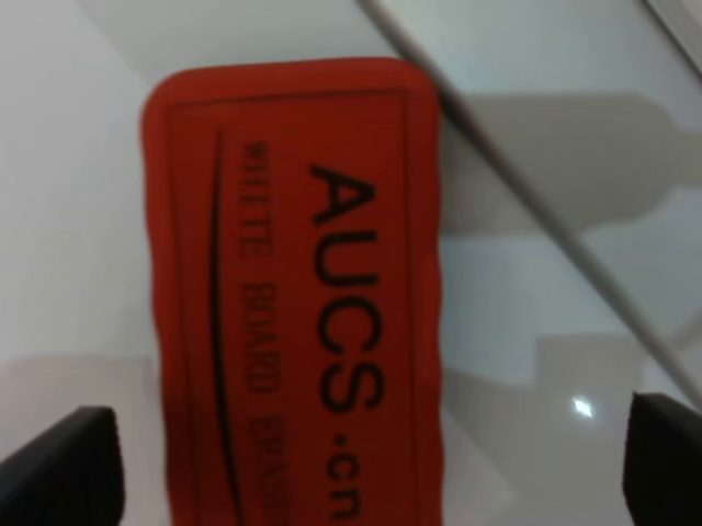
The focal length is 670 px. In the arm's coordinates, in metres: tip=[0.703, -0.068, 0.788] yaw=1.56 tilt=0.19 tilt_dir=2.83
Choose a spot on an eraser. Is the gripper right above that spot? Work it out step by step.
Eraser: pixel (296, 284)
Spot straight below the gripper: (358, 390)
Offset right in the image ~ -0.012 m
Offset up in the image ~ 0.022 m
Image right, in the arm's axes = (cos(yaw), sin(yaw)) = (cos(1.56), sin(1.56)) = (0.011, 1.000)
Image up, in the arm's axes = (-sin(yaw), cos(yaw)) = (-1.000, 0.011)
Move = offset right * image right + offset up * image up = -0.012 * (0.011, 1.000) + 0.022 * (-1.000, 0.011) = (-0.022, -0.012) m
Target = tip + move = (0.703, -0.068) + (-0.022, -0.012) = (0.681, -0.080) m
Distance to move = sqrt((-0.022)**2 + (-0.012)**2) = 0.025 m
Lined up (within 0.02 m)? 0.025 >= 0.02, so no
